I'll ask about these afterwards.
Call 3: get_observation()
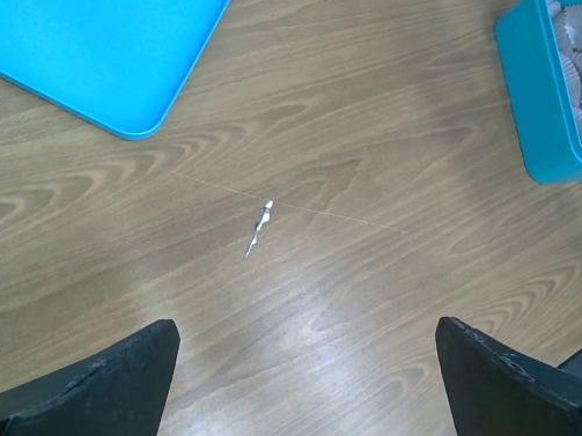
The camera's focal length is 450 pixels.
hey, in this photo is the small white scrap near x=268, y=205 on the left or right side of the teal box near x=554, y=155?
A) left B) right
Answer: A
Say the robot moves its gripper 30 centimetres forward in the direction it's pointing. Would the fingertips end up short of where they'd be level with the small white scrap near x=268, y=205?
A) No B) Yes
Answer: A
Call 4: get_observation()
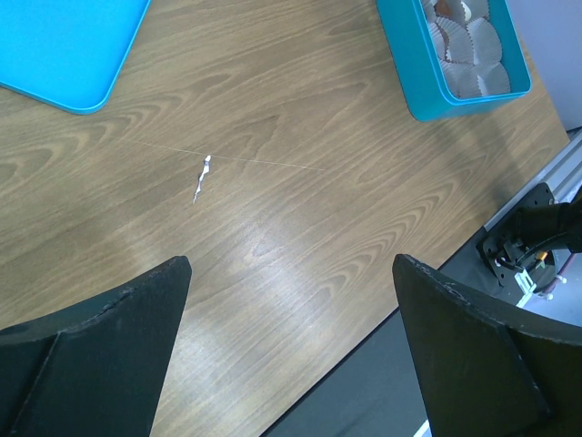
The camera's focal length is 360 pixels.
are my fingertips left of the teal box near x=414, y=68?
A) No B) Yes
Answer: B
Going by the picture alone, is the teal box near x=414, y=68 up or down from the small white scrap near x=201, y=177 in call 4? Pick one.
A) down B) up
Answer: B
